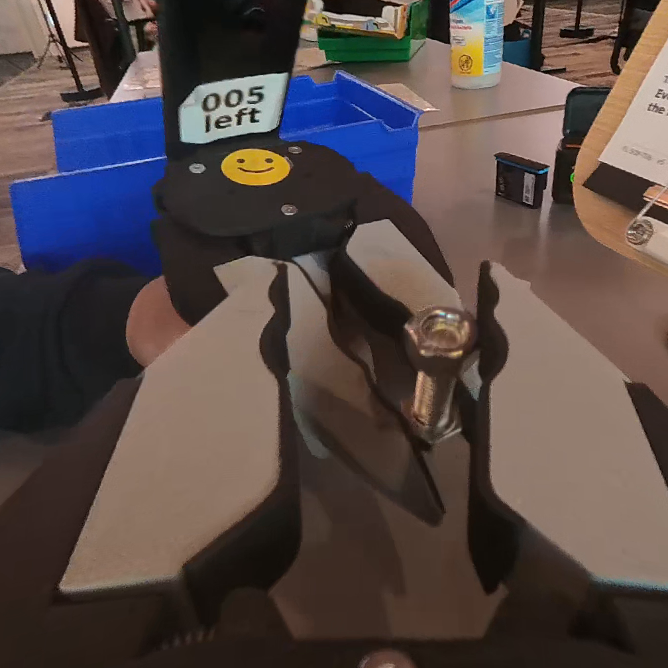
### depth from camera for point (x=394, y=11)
about 979 mm

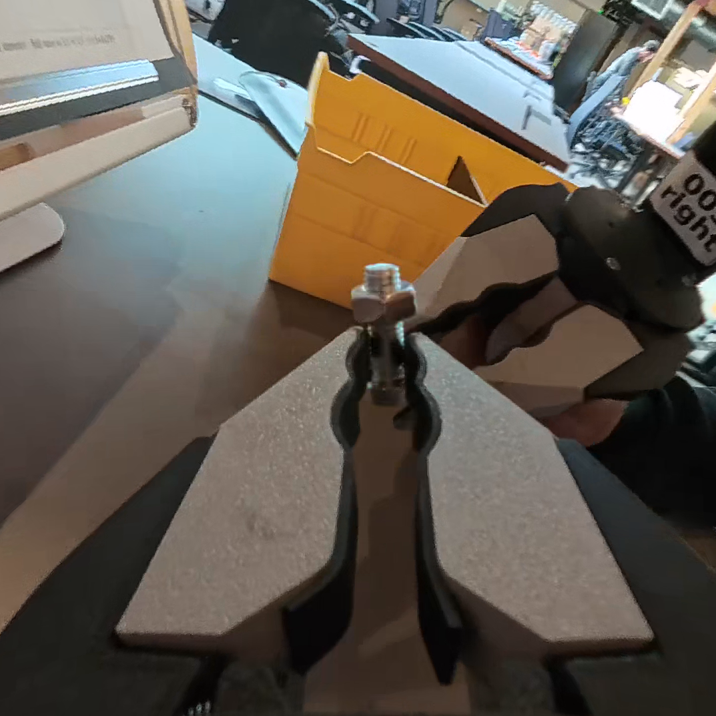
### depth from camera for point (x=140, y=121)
about 220 mm

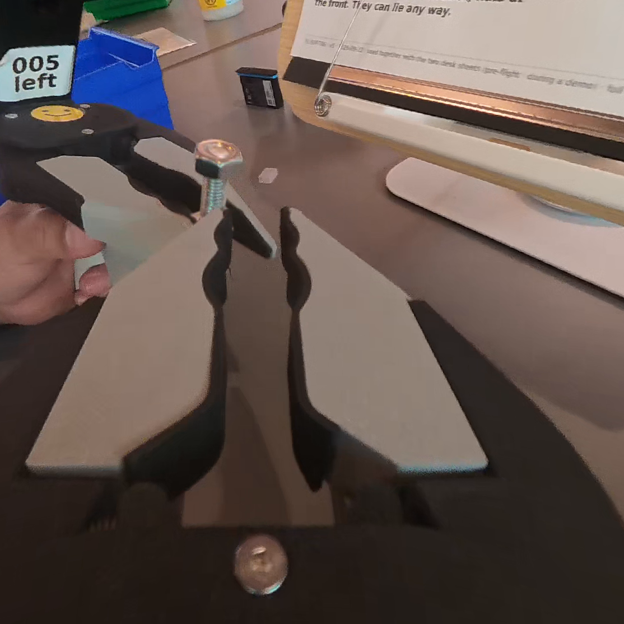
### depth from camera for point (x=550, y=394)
about 216 mm

